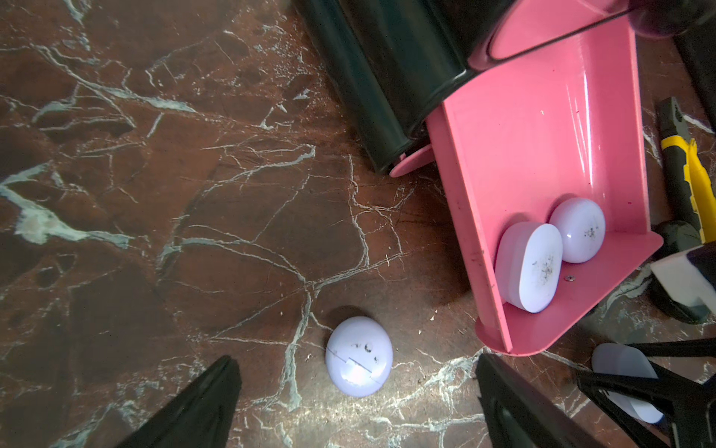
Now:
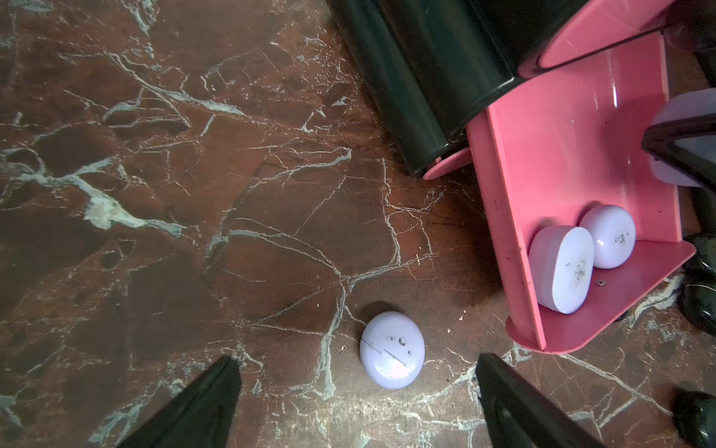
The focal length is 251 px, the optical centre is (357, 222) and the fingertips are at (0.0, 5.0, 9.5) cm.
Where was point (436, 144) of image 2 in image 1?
[400, 140]
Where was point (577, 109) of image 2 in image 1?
[547, 99]
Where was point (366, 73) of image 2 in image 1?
[328, 64]
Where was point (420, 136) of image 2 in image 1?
[383, 131]
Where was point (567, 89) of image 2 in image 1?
[535, 78]
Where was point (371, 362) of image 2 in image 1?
[337, 371]
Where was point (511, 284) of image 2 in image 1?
[477, 286]
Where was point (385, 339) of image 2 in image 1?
[350, 347]
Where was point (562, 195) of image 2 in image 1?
[531, 190]
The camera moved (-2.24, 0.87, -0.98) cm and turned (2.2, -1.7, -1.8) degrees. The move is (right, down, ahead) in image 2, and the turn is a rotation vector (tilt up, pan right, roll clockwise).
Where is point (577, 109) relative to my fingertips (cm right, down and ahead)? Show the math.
Match in image 1: (547, 99)
Lens distortion: small
Corrected for the turn = (547, 99) rotated by (-2.2, 1.7, 1.8) degrees = (559, 114)
Parallax in x = 559 - 577 = -18 px
Pixels from centre = 559 - 357 = 202 px
Depth = (focal length * move right - pixels from centre * move ahead) / parallax = (251 * (-2.24) - 202 * (-0.98)) / (-18) = (-562.24 - (-197.96)) / (-18) = -364.28 / (-18) = 20.2 cm
Right of the camera ≈ 17.8 cm
Down from the camera ≈ -8.5 cm
Offset = (right, down, depth) - fingertips = (17.8, -8.5, 20.2) - (0.0, 5.0, 9.5) = (17.8, -13.5, 10.7) cm
Between the fingers? no
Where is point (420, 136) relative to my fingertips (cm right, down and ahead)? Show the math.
Match in image 1: (383, 131)
Lens distortion: small
Corrected for the turn = (383, 131) rotated by (-2.2, 1.7, 1.8) degrees = (393, 142)
Parallax in x = 393 - 420 = -27 px
Pixels from centre = 393 - 357 = 36 px
Depth = (focal length * move right - pixels from centre * move ahead) / parallax = (251 * (-2.24) - 36 * (-0.98)) / (-27) = (-562.24 - (-35.28)) / (-27) = -526.96 / (-27) = 19.5 cm
Right of the camera ≈ 4.9 cm
Down from the camera ≈ -6.3 cm
Offset = (right, down, depth) - fingertips = (4.9, -6.3, 19.5) - (0.0, 5.0, 9.5) = (4.9, -11.3, 10.0) cm
Between the fingers? no
